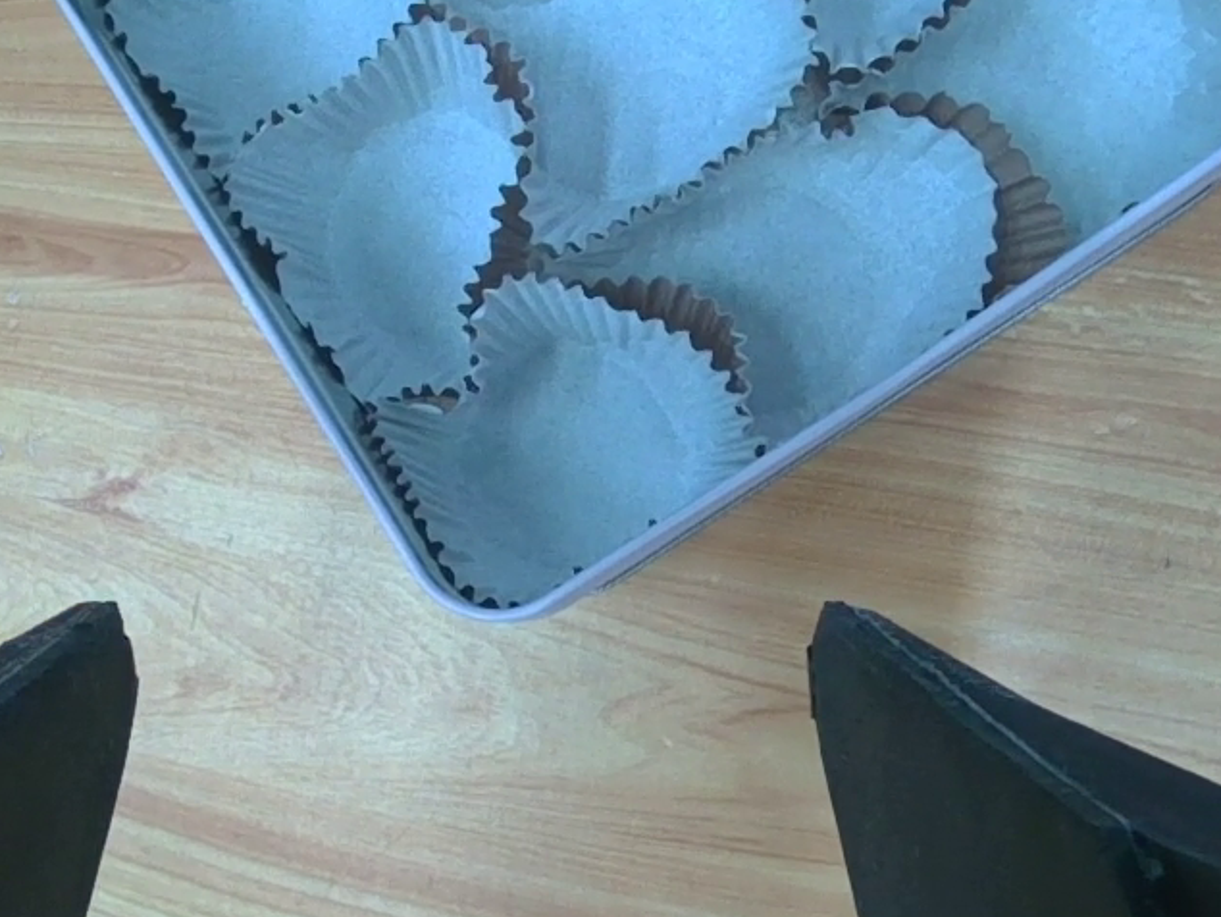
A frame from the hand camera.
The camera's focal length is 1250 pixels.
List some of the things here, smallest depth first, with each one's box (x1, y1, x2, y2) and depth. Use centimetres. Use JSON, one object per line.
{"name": "white paper candy cup", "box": [557, 110, 1000, 445], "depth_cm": 25.4}
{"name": "white paper candy cup", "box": [376, 277, 757, 605], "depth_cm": 26.3}
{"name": "white paper candy cup", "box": [225, 19, 528, 403], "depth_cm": 27.7}

